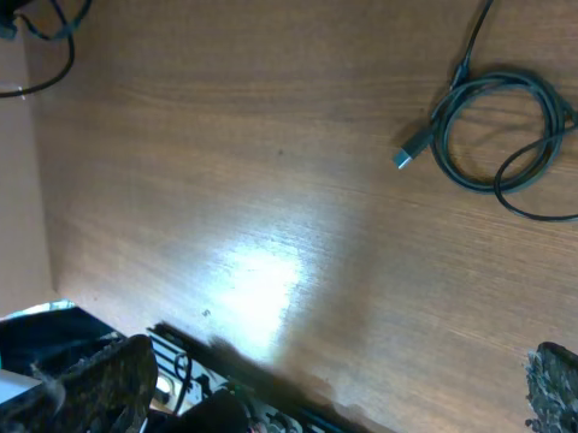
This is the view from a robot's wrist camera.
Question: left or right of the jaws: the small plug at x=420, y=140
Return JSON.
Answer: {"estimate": "right"}

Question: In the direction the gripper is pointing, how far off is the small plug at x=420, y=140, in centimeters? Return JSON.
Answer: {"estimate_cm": 23.4}

